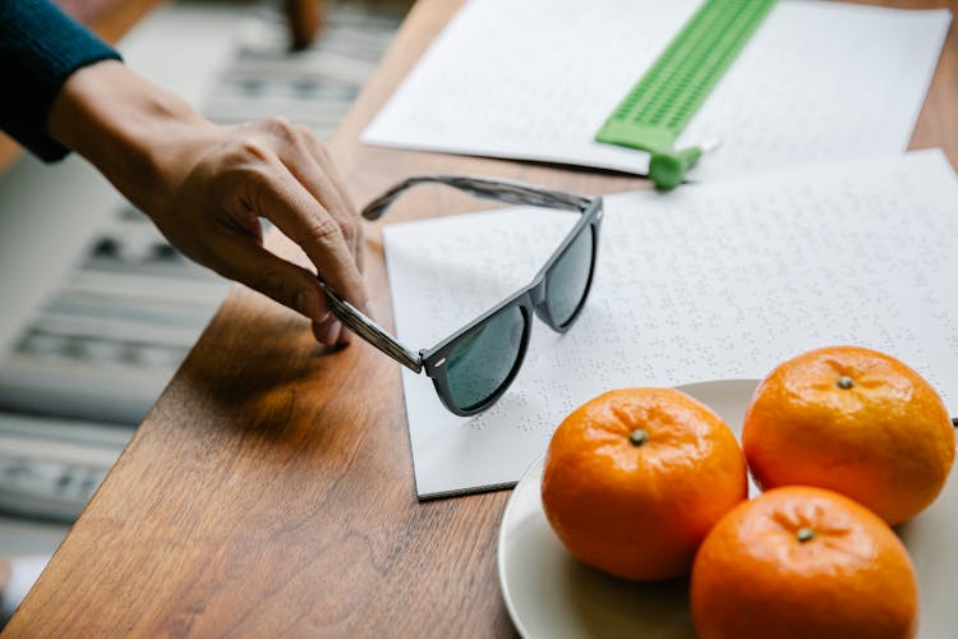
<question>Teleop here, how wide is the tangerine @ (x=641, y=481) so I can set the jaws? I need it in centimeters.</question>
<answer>It's about 7.2 cm across.</answer>
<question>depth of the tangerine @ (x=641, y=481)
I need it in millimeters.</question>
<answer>Roughly 504 mm from the viewpoint.</answer>
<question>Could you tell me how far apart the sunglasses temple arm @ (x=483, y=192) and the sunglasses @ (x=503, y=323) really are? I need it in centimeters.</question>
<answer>12.7 cm</answer>
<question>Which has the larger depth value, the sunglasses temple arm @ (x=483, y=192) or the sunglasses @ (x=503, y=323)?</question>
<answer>the sunglasses temple arm</answer>
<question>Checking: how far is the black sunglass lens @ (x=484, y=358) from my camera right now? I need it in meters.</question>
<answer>I'd estimate 0.616 m.</answer>
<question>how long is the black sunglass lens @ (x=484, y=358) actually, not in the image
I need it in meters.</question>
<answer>Roughly 0.050 m at its longest.</answer>
